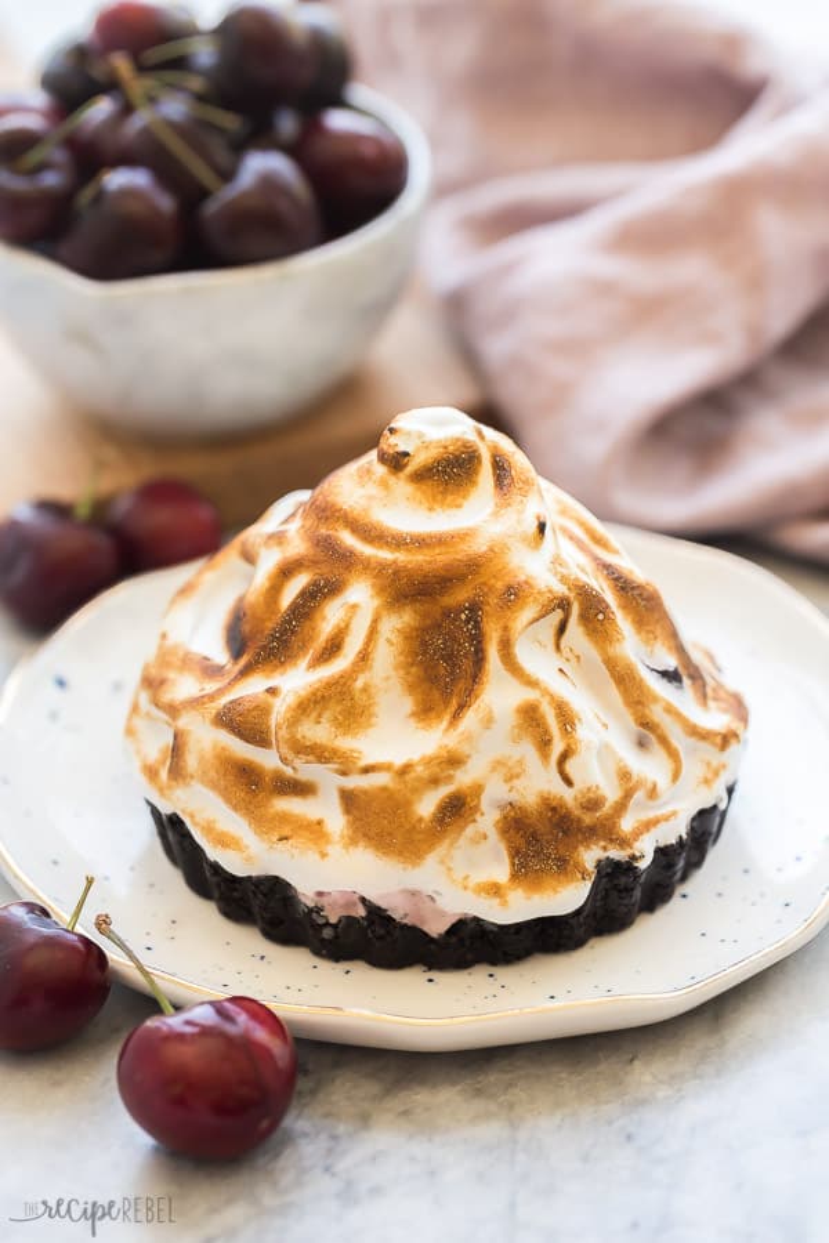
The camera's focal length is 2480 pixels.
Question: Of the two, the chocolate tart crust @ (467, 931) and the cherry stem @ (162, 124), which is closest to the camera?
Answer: It looks like the chocolate tart crust is nearer.

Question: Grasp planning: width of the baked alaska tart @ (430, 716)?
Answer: About 3.9 in across.

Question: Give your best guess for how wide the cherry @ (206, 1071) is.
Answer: About 1.0 in, judging by the image.

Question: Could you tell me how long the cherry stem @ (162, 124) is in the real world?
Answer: close to 1.4 in

